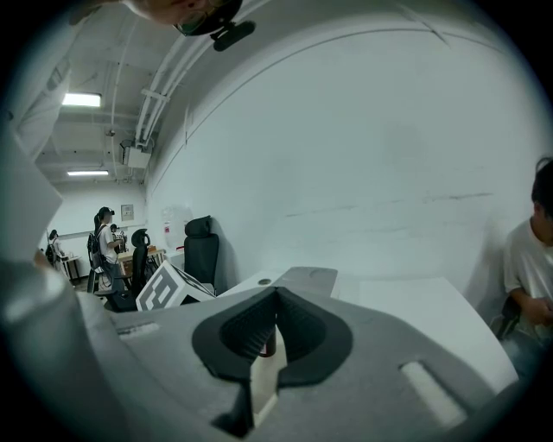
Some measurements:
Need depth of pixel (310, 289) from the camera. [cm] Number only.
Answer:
34.9
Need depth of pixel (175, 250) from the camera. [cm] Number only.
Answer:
113.4
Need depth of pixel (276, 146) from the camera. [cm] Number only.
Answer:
64.0
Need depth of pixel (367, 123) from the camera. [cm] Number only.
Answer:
40.8
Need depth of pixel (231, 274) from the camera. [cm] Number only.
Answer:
94.7
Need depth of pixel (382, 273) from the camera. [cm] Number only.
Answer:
43.6
